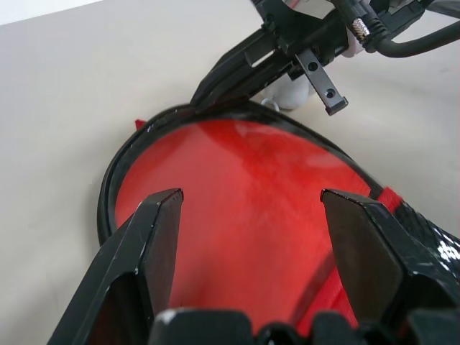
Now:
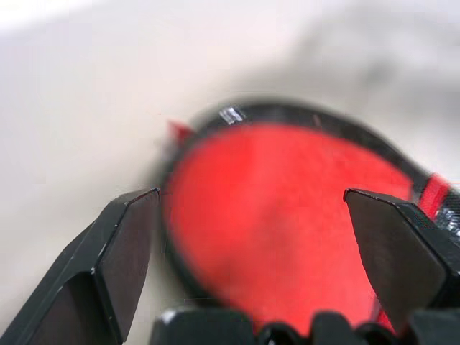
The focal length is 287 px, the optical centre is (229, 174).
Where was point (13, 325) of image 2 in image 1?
on the gripper
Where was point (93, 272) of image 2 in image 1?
on the gripper
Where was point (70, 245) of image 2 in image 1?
on the gripper
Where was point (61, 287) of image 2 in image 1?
on the gripper
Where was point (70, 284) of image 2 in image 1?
on the gripper
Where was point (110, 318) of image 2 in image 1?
on the gripper
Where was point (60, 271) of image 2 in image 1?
on the gripper
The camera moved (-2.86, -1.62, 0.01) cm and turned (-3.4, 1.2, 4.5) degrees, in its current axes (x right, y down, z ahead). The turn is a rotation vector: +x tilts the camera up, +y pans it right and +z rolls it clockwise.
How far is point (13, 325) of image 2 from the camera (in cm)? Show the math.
Match in image 1: it moves with the camera, so can't triangulate
Depth by eye ≈ 5.1 cm
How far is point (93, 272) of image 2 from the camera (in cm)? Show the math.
Match in image 1: it moves with the camera, so can't triangulate
Depth by eye ≈ 5.8 cm
